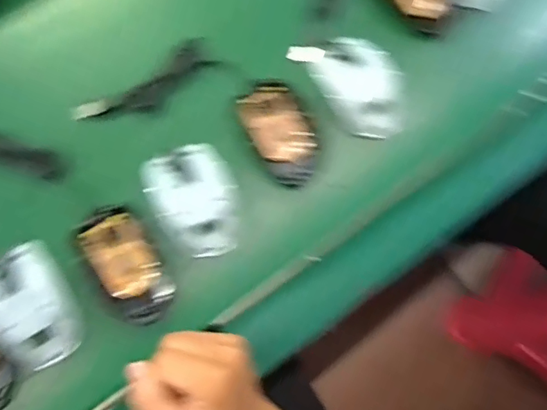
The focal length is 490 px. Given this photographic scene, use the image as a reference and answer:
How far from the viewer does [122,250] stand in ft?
1.338

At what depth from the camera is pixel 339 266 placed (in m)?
0.442

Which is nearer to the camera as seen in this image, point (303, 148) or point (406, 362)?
point (303, 148)

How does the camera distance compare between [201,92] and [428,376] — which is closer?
[201,92]

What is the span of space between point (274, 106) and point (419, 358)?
104.1 cm

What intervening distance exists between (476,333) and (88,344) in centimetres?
107.6

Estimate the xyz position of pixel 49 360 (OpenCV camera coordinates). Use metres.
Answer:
(-0.178, 0.123, 0.380)

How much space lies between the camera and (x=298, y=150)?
45.4 centimetres

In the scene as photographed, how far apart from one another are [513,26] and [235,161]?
1.062ft

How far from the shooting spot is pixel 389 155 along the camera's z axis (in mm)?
489

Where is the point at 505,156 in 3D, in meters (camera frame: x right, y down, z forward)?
(0.213, -0.045, 0.472)

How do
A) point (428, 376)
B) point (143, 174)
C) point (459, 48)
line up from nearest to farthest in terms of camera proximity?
1. point (143, 174)
2. point (459, 48)
3. point (428, 376)

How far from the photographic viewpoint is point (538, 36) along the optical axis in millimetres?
520

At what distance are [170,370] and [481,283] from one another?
108.5 centimetres

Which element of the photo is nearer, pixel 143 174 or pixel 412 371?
pixel 143 174

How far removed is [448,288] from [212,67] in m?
1.016

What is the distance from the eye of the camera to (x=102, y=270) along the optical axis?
0.400 meters

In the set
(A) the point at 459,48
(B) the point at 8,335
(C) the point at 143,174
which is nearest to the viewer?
(B) the point at 8,335

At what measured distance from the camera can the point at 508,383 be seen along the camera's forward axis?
1214 millimetres

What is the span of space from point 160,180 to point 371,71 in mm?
221

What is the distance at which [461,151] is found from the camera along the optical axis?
48.1cm

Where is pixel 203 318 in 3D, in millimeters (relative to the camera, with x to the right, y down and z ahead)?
(-62, 101, 435)

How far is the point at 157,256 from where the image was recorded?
414 millimetres
